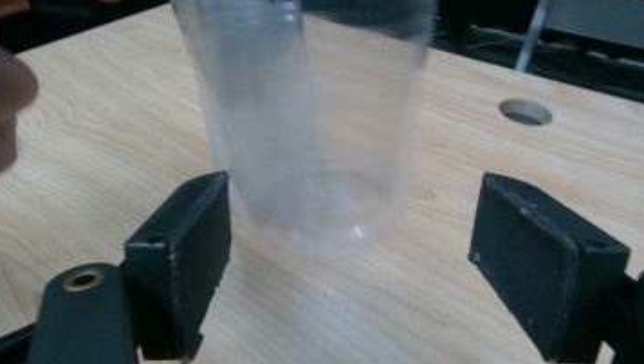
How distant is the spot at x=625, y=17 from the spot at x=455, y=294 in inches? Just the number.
62.0
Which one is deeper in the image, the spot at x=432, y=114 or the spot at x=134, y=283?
spot at x=432, y=114
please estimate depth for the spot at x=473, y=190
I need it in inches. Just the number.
12.1
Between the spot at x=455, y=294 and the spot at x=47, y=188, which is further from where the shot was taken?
spot at x=47, y=188
